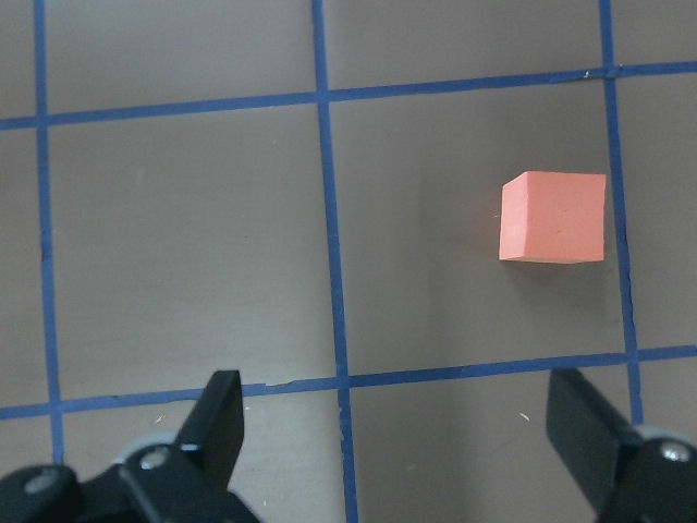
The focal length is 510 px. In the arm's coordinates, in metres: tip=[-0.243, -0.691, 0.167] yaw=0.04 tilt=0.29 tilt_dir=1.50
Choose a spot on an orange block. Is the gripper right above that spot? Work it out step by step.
Orange block: pixel (552, 211)
Spot straight below the gripper: (368, 330)
Offset right in the image ≈ 0.135 m
Offset up in the image ≈ 0.090 m
Image right, in the arm's axes = (cos(yaw), sin(yaw)) = (cos(0.04), sin(0.04)) = (0.999, 0.040)
Image up, in the arm's axes = (-sin(yaw), cos(yaw)) = (-0.040, 0.999)
Move = offset right · image right + offset up · image up = 0.135 · (0.999, 0.040) + 0.090 · (-0.040, 0.999) = (0.131, 0.095) m
Goal = tip + move = (-0.243, -0.691) + (0.131, 0.095) = (-0.112, -0.596) m
Length of the move = √(0.131² + 0.095²) = 0.162 m
Lined up (within 0.02 m)? 0.162 ≥ 0.02, so no
